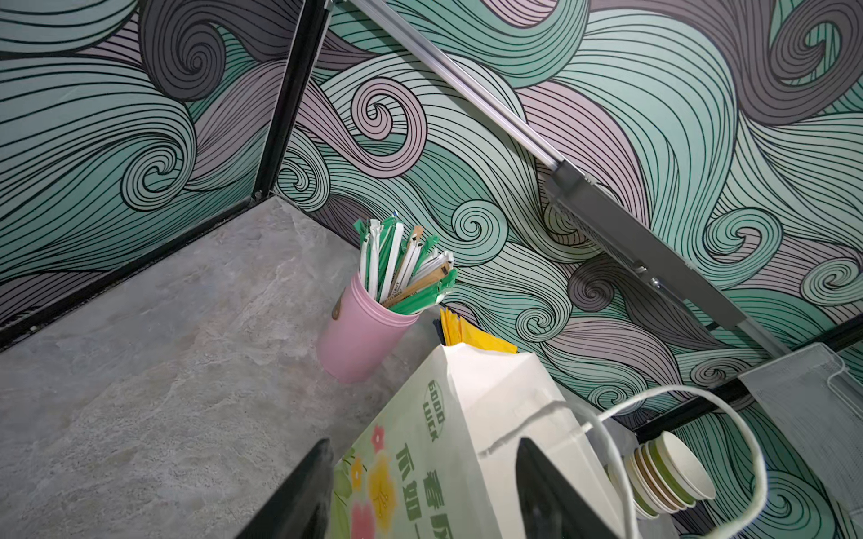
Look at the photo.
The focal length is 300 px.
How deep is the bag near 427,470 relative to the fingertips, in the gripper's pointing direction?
6.7 centimeters
